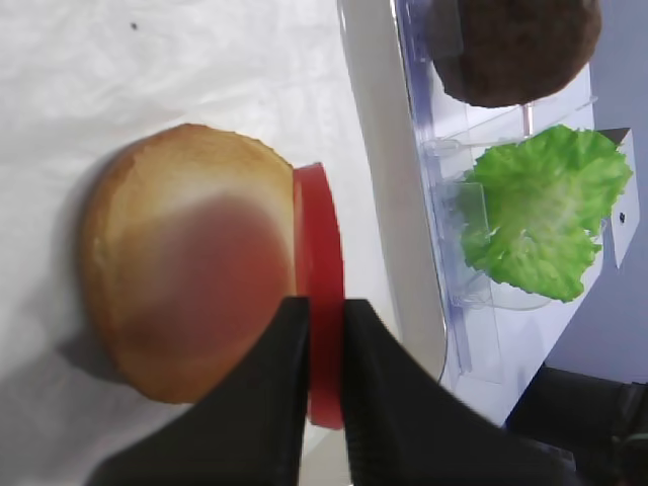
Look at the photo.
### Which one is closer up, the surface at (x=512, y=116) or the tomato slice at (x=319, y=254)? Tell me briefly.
The tomato slice at (x=319, y=254) is closer to the camera.

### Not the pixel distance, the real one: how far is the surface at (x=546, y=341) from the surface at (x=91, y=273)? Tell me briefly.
Looks like 0.443 meters.

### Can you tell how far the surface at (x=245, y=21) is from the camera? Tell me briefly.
I'd say 0.201 meters.

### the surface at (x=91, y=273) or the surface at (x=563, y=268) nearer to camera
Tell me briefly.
The surface at (x=91, y=273) is closer.

